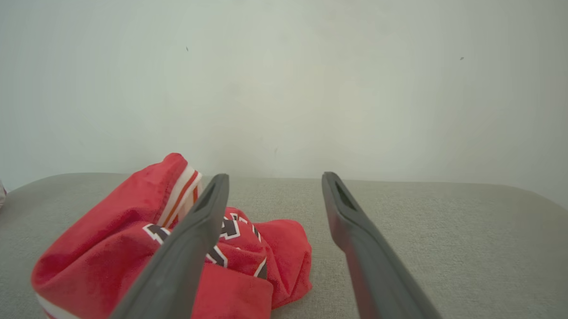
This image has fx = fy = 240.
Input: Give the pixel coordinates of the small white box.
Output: not visible
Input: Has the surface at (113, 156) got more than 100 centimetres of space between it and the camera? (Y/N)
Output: N
